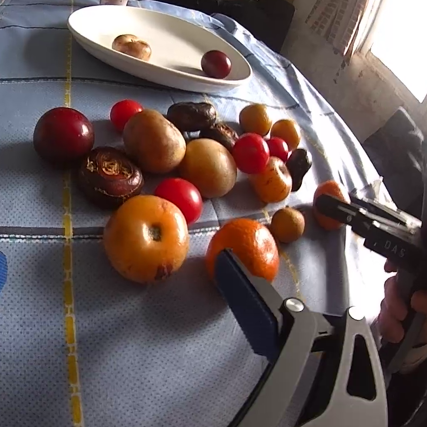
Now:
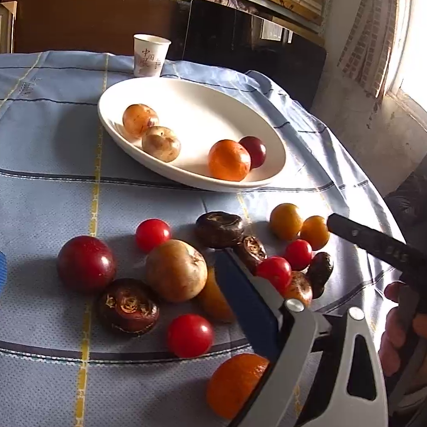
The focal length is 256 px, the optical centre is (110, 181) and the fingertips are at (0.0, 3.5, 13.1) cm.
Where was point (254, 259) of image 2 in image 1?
[228, 140]
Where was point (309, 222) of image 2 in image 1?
[279, 125]
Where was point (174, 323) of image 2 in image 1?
[159, 187]
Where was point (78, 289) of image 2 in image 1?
[56, 157]
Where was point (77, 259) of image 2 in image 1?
[53, 126]
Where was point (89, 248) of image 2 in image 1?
[65, 115]
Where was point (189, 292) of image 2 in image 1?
[170, 155]
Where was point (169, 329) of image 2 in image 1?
[154, 194]
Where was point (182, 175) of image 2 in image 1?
[152, 69]
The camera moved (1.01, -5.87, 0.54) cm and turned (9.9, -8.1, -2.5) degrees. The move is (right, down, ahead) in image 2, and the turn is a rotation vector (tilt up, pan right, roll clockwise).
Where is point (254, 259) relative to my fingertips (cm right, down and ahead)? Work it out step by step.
Same point in image 1: (228, 140)
Lens distortion: too large to triangulate
Depth by eye: about 17.5 cm
Right of the camera: about 11.6 cm
Down from the camera: about 6.3 cm
From the fingertips = (right, down, depth) - fingertips = (11.6, 6.3, 17.5) - (0.0, 3.5, 13.1) = (11.6, 2.8, 4.4) cm
If I closed now, would that point be between the fingertips? no
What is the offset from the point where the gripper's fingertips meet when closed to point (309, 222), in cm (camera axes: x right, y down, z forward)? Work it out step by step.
Same point in image 1: (279, 125)
Lens distortion: too large to triangulate
Depth by eye: about 20.3 cm
Right of the camera: about 20.6 cm
Down from the camera: about 4.3 cm
From the fingertips = (right, down, depth) - fingertips = (20.6, 4.3, 20.3) - (0.0, 3.5, 13.1) = (20.6, 0.8, 7.2) cm
If I closed now, would that point be between the fingertips? no
